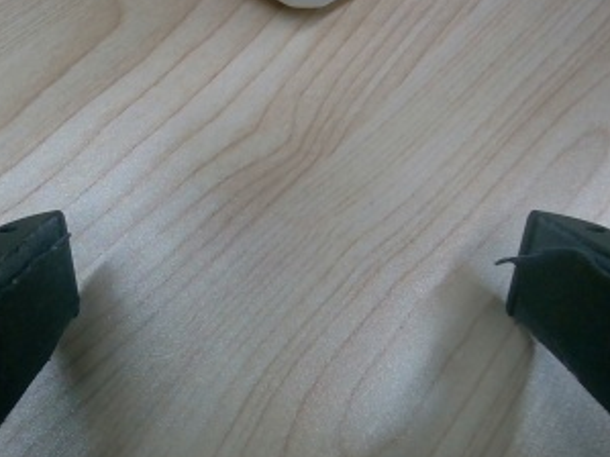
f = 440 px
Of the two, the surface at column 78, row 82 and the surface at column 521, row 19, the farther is the surface at column 521, row 19.
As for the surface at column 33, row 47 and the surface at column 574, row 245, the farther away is the surface at column 33, row 47.
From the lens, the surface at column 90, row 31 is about 11.9 centimetres away.
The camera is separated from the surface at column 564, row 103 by 12.7 centimetres.
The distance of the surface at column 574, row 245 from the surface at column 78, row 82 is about 11.7 centimetres.
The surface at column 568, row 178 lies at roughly 11.7 centimetres from the camera.
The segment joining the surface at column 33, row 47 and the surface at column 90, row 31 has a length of 1.6 centimetres.
